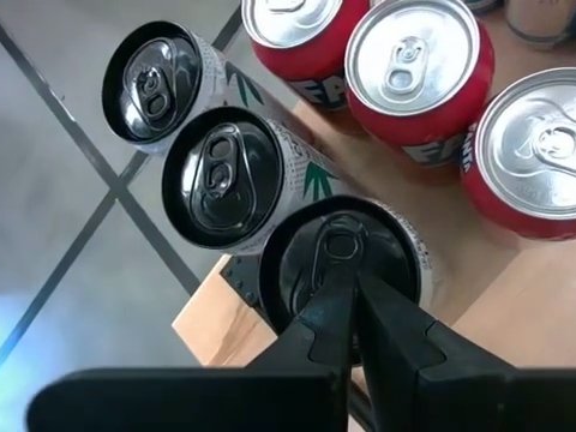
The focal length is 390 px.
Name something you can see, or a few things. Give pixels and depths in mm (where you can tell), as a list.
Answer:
- black-topped can [339,267]
- red cans [419,66]: 152 mm
- shelf [555,318]: 335 mm

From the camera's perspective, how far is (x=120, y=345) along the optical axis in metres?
1.705

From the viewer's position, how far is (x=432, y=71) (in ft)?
0.493

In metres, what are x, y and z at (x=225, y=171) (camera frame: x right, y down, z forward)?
(-0.023, -0.017, 0.147)

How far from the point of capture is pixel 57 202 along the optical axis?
1984 millimetres

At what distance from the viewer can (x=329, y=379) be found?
34 millimetres

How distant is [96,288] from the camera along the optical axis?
70.82 inches

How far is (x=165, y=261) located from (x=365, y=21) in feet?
5.173

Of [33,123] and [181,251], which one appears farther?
[33,123]

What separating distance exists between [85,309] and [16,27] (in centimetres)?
169.7

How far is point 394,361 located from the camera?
0.220 feet

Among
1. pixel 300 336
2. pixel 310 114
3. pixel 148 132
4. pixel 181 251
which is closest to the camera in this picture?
pixel 300 336

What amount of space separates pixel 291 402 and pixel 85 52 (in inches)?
93.62

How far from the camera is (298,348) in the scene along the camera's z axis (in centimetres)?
6.3

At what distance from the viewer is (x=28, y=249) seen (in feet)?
6.732

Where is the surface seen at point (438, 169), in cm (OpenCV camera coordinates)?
(10.0, -3.1, 25.0)

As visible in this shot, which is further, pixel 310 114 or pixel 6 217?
pixel 6 217

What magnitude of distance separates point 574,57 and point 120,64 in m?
0.257
